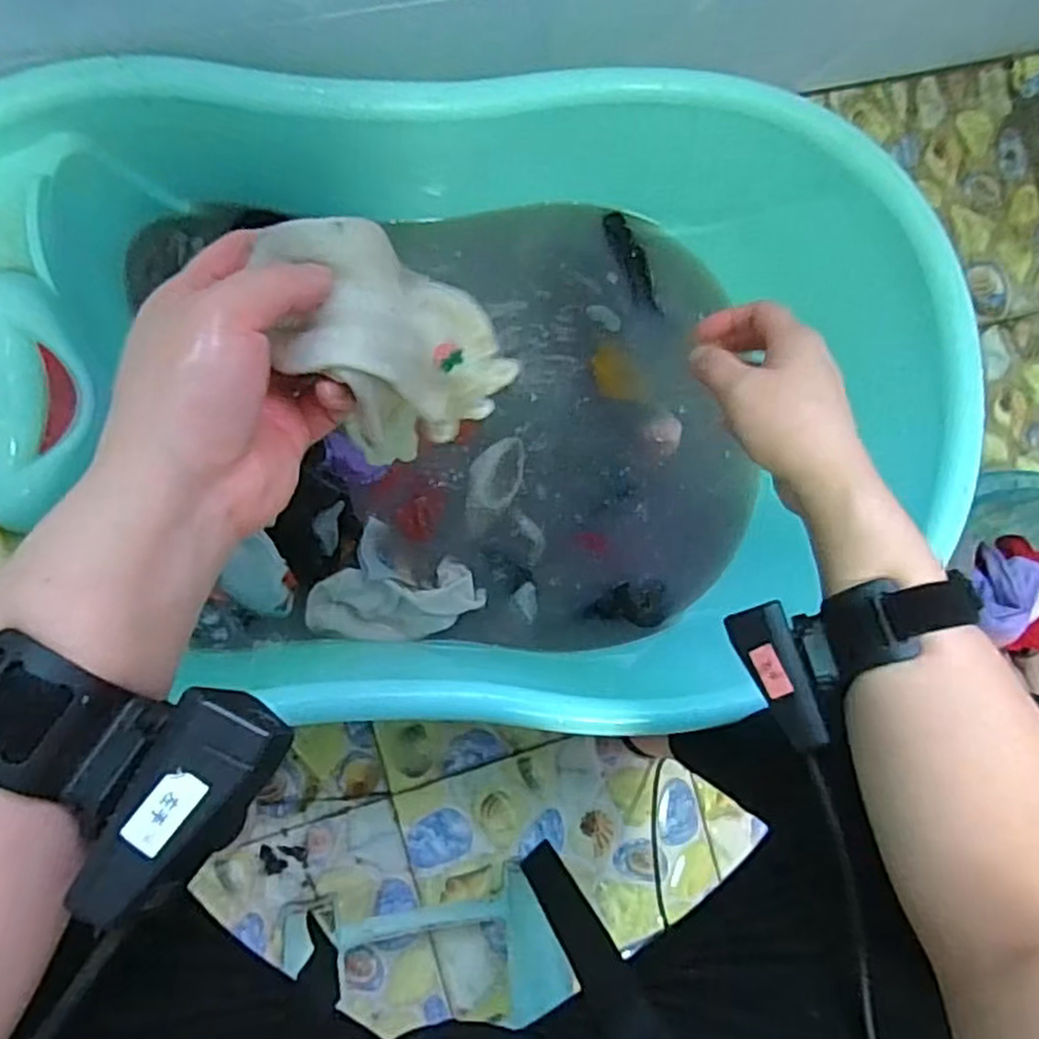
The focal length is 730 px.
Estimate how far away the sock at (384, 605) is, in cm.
62.7
